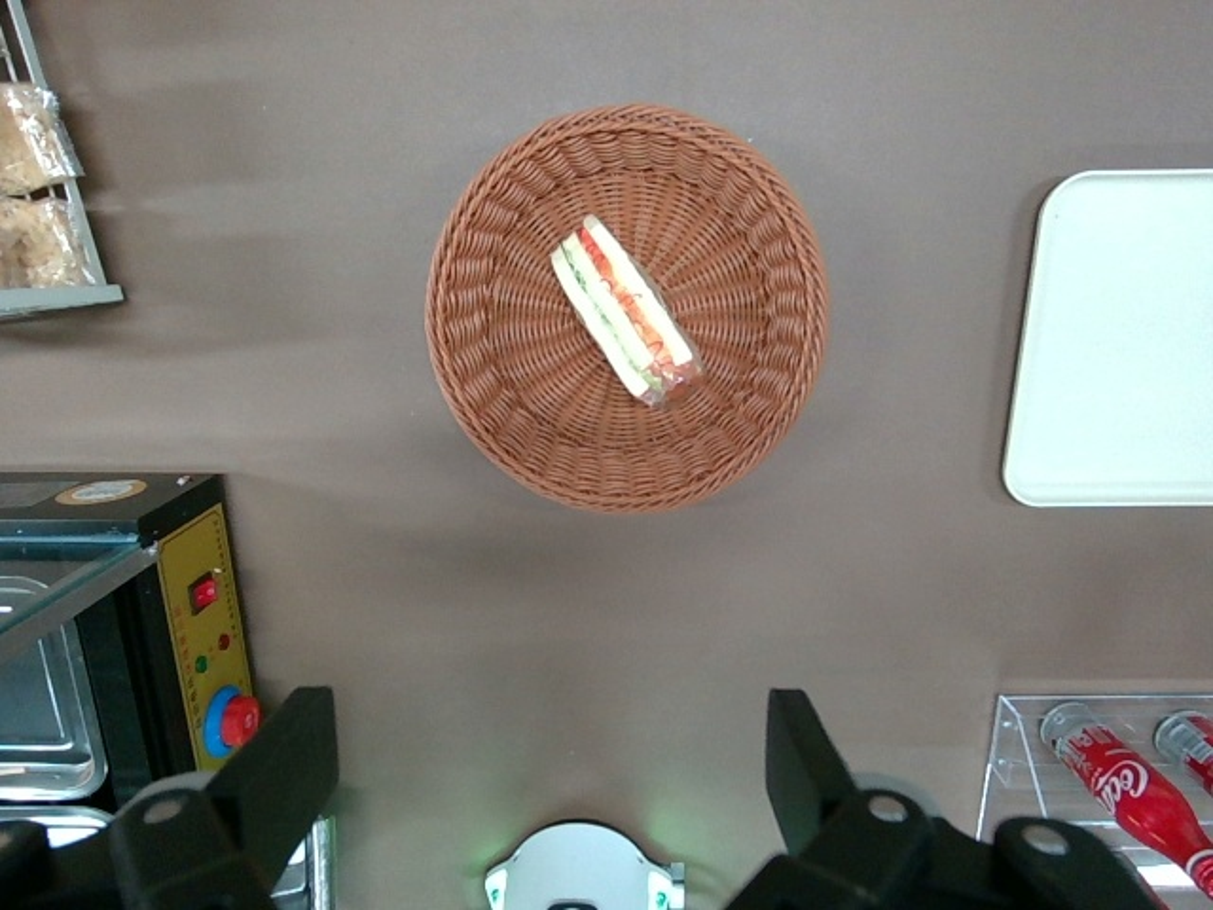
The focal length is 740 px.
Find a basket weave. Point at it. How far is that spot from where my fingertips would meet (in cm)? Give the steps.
Where the fingertips would meet: at (557, 700), depth ≈ 16.3 cm
Basket weave: at (688, 198), depth ≈ 55.2 cm
Forward = object depth - fingertip depth = 55.2 - 16.3 = 38.9 cm
Right of the fingertips ≈ 7.0 cm
Down from the fingertips ≈ -25.3 cm
Total distance = √(forward² + right² + down²) = √(38.9² + 7.0² + (-25.3)²) = 46.9 cm
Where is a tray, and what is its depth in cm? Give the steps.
Position in the image: (1113, 387)
Edge pixels: (1108, 171), (1108, 505)
Apparent size = 505 - 171 = 334 px
Real size ≈ 26.9 cm
Distance = focal length × real size / apparent size = 740 × 26.9 / 334 = 59.6 cm
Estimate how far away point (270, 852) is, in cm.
12.0
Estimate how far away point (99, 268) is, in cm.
57.1
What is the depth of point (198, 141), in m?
0.559
